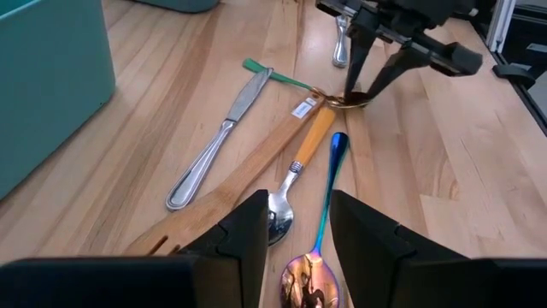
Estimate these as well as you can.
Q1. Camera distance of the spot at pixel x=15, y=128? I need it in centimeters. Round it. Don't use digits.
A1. nineteen centimetres

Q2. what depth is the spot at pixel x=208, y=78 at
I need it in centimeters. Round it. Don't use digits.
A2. thirty-three centimetres

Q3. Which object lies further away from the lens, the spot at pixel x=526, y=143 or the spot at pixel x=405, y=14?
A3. the spot at pixel x=526, y=143

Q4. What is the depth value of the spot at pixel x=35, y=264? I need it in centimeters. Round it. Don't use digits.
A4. four centimetres

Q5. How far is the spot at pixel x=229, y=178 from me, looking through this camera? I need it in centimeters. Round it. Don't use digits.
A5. twenty-four centimetres

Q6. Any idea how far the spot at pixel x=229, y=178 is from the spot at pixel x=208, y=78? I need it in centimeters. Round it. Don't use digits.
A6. fifteen centimetres

